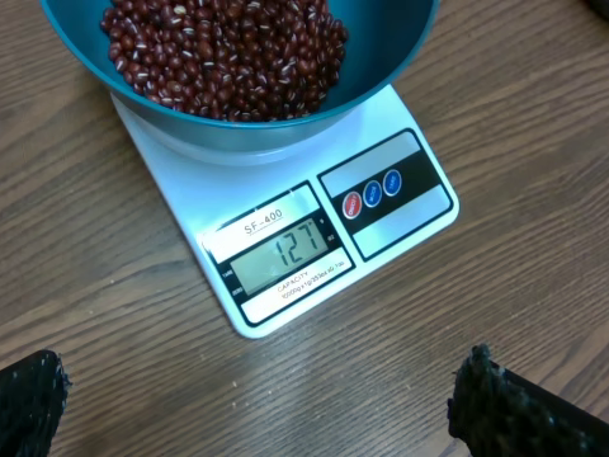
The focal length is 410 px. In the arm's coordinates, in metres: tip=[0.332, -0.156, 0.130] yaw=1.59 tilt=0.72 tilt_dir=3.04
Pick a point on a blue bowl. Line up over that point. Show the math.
Blue bowl: at (387, 24)
Where the gripper would land: (239, 355)
Offset right in the picture: about 0.066 m
Offset up in the picture: about 0.161 m
Picture right, in the arm's axes = (cos(yaw), sin(yaw)) = (cos(1.59), sin(1.59)) = (-0.019, 1.000)
Picture up, in the arm's axes = (-sin(yaw), cos(yaw)) = (-1.000, -0.019)
Move = offset right * picture right + offset up * picture up = 0.066 * (-0.019, 1.000) + 0.161 * (-1.000, -0.019) = (-0.162, 0.063) m
Goal = tip + move = (0.332, -0.156) + (-0.162, 0.063) = (0.170, -0.093) m
Length of the move = sqrt((-0.162)^2 + 0.063^2) = 0.174 m
Lined up already (within 0.02 m)? 0.174 >= 0.02, so no
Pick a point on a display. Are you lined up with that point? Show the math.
Display: at (297, 245)
Where the gripper would land: (239, 355)
Offset right in the picture: about 0.029 m
Offset up in the picture: about 0.058 m
Picture right, in the arm's axes = (cos(yaw), sin(yaw)) = (cos(1.59), sin(1.59)) = (-0.019, 1.000)
Picture up, in the arm's axes = (-sin(yaw), cos(yaw)) = (-1.000, -0.019)
Move = offset right * picture right + offset up * picture up = 0.029 * (-0.019, 1.000) + 0.058 * (-1.000, -0.019) = (-0.059, 0.028) m
Goal = tip + move = (0.332, -0.156) + (-0.059, 0.028) = (0.273, -0.128) m
Length of the move = sqrt((-0.059)^2 + 0.028^2) = 0.065 m
Lined up (within 0.02 m)? 0.065 >= 0.02, so no
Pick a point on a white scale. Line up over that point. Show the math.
White scale: at (303, 213)
Where the gripper would land: (239, 355)
Offset right in the picture: about 0.032 m
Offset up in the picture: about 0.076 m
Picture right, in the arm's axes = (cos(yaw), sin(yaw)) = (cos(1.59), sin(1.59)) = (-0.019, 1.000)
Picture up, in the arm's axes = (-sin(yaw), cos(yaw)) = (-1.000, -0.019)
Move = offset right * picture right + offset up * picture up = 0.032 * (-0.019, 1.000) + 0.076 * (-1.000, -0.019) = (-0.077, 0.031) m
Goal = tip + move = (0.332, -0.156) + (-0.077, 0.031) = (0.255, -0.125) m
Length of the move = sqrt((-0.077)^2 + 0.031^2) = 0.083 m
Lined up already (within 0.02 m)? 0.083 >= 0.02, so no
